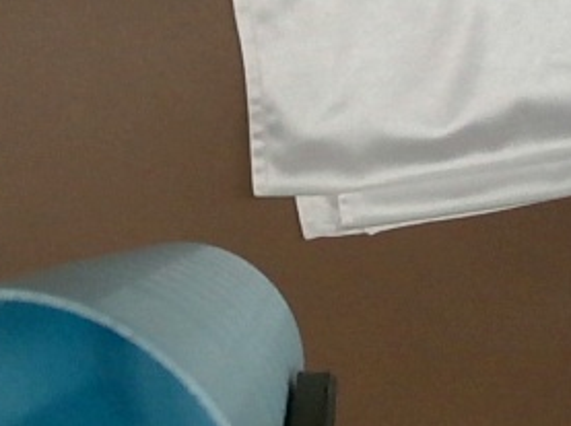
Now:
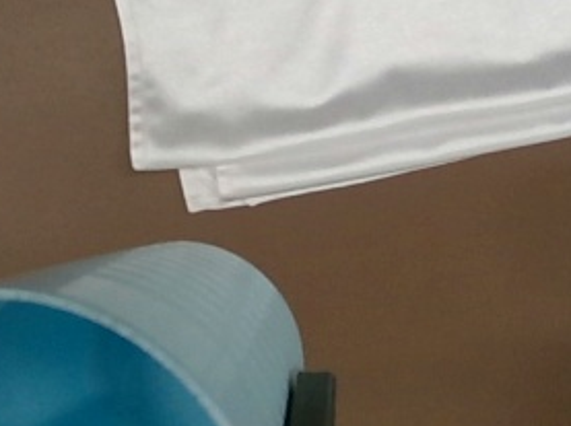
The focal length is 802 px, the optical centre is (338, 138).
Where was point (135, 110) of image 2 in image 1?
[256, 135]
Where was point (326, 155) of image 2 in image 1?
[450, 185]
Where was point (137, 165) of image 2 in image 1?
[258, 191]
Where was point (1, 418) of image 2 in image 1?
moved
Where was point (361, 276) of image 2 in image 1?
[479, 308]
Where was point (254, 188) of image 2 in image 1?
[376, 216]
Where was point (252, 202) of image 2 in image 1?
[371, 231]
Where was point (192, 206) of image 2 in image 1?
[308, 233]
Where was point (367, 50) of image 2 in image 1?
[497, 81]
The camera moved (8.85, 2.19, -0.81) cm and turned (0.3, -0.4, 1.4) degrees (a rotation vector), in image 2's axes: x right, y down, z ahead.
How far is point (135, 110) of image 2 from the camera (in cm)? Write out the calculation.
Same point in image 1: (256, 135)
Lens distortion: small
Corrected for the turn = (256, 135) rotated by (-0.3, 0.4, -1.4) degrees = (262, 141)
Parallax in x = 262 - 135 = 127 px
Pixels from centre = 262 - 338 = -76 px
Depth = (focal length × move right - pixels from centre × move ahead) / parallax = (802 × 8.85 - (-76) × (-0.81)) / 127 = (7097.7 - 61.56) / 127 = 7036.14 / 127 = 55.4 cm
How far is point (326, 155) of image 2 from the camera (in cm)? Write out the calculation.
Same point in image 1: (450, 185)
Lens distortion: small
Corrected for the turn = (450, 185) rotated by (-0.3, 0.4, -1.4) degrees = (457, 186)
Parallax in x = 457 - 326 = 131 px
Pixels from centre = 457 - 338 = 119 px
Depth = (focal length × move right - pixels from centre × move ahead) / parallax = (802 × 8.85 - 119 × (-0.81)) / 131 = (7097.7 - (-96.39)) / 131 = 7194.09 / 131 = 54.9 cm
